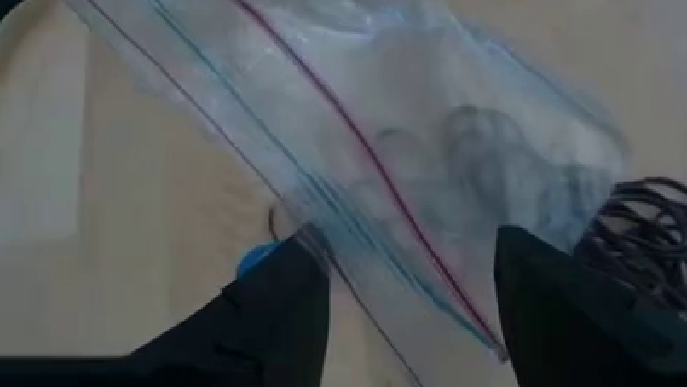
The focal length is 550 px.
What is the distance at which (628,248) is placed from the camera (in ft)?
0.805

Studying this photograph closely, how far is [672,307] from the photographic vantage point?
0.235m

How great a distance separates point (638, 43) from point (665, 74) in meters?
0.023

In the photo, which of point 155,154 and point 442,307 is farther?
point 155,154

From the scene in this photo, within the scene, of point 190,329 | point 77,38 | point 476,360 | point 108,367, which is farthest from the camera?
point 77,38

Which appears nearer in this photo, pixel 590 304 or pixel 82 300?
pixel 590 304

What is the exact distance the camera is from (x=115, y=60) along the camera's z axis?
0.303m

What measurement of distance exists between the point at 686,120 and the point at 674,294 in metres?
0.105

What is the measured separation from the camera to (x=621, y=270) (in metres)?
0.243

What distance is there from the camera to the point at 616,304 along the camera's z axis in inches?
2.77

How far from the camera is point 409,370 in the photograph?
24.3cm

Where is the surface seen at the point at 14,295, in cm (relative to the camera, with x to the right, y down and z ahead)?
(-15.0, 4.6, 25.7)

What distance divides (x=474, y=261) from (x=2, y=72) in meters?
0.269

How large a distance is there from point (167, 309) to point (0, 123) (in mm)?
138

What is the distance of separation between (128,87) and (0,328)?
0.130m

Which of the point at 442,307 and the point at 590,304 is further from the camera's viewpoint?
the point at 442,307

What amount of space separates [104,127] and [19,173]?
0.152 feet

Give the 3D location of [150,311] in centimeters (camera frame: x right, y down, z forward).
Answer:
(-8.6, 5.2, 25.3)

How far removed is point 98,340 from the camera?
24.9 cm

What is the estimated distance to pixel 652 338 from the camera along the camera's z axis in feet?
0.203

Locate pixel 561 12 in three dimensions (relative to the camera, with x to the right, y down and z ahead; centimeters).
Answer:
(12.8, -10.6, 31.4)

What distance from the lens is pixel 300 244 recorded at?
9.5 centimetres

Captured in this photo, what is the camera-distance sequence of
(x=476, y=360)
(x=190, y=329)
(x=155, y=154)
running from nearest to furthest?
(x=190, y=329), (x=476, y=360), (x=155, y=154)
